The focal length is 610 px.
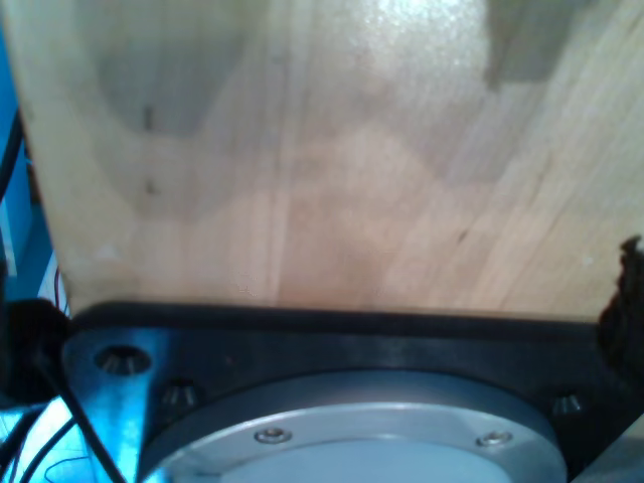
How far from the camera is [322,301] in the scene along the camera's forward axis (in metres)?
0.131

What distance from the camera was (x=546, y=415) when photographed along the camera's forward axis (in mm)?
163

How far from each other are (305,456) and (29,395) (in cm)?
6.2

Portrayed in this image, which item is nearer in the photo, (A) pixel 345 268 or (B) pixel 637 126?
(B) pixel 637 126

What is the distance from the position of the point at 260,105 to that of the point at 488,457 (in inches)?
4.30

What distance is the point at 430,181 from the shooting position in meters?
0.109

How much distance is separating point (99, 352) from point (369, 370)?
59 millimetres

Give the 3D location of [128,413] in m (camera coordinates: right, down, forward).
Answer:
(-0.046, 0.040, 0.148)

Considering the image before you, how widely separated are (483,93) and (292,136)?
31 mm

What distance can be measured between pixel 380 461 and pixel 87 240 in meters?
0.079

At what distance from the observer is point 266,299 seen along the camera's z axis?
0.130m

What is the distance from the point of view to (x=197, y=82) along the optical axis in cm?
9.2

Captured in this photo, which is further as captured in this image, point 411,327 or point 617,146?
point 411,327

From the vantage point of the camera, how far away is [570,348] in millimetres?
141

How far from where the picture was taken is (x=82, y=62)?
8.9 cm

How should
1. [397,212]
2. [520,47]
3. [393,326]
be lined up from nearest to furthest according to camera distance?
[520,47], [397,212], [393,326]

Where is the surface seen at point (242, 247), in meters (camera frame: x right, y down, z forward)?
(-0.015, 0.000, 0.118)

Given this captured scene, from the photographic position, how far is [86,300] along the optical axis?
12.7cm

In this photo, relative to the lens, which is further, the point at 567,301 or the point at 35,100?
the point at 567,301

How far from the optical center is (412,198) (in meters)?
0.112

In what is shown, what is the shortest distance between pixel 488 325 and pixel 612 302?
0.026 metres

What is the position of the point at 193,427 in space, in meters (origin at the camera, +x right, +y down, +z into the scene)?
(-0.029, 0.041, 0.140)

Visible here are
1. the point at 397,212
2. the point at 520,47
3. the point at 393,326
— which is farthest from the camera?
the point at 393,326
